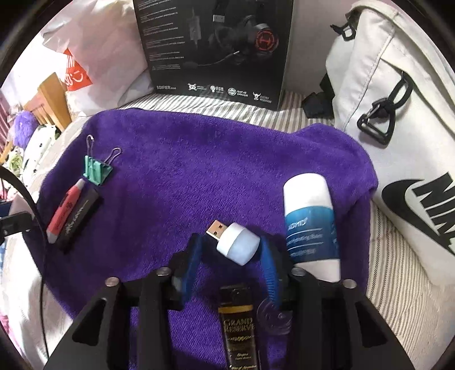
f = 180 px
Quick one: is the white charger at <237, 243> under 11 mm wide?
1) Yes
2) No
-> 2
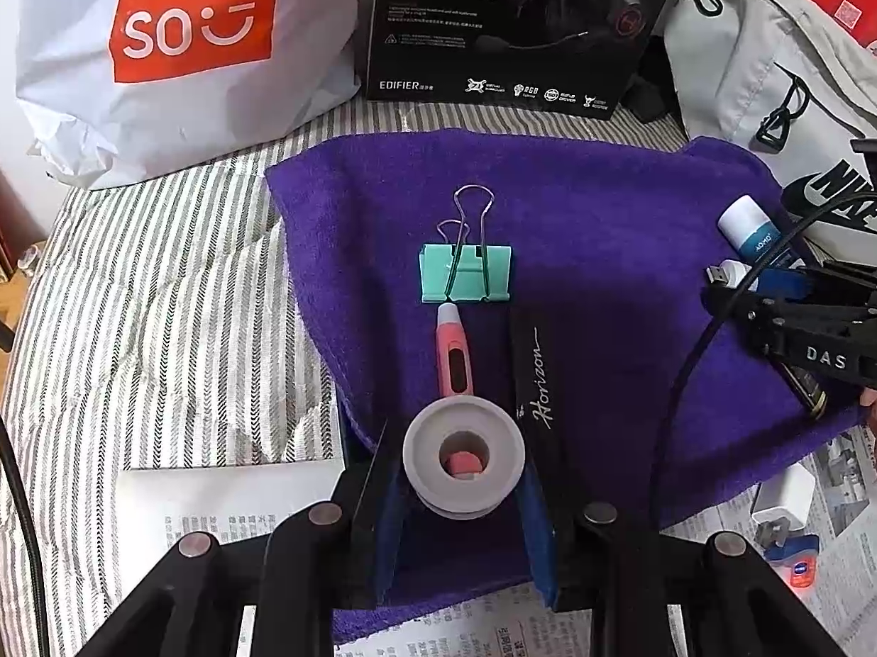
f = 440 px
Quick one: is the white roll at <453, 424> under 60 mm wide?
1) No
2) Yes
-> 2
